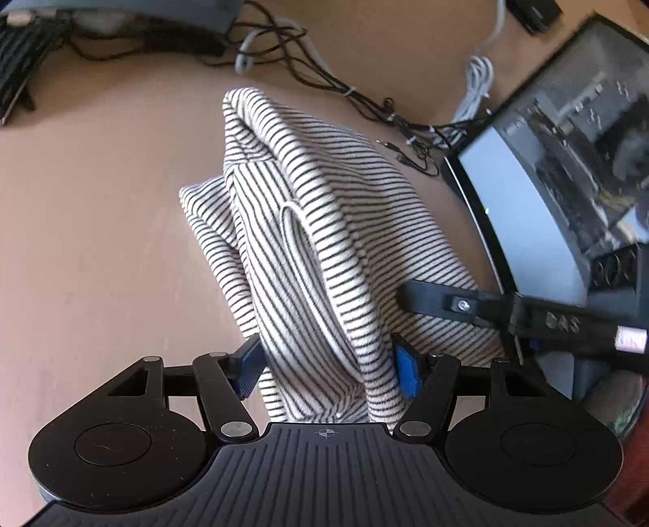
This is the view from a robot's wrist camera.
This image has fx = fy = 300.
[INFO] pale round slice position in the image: can't see any pale round slice
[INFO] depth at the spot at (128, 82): 8.1 inches
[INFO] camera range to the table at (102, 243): 5.4 inches
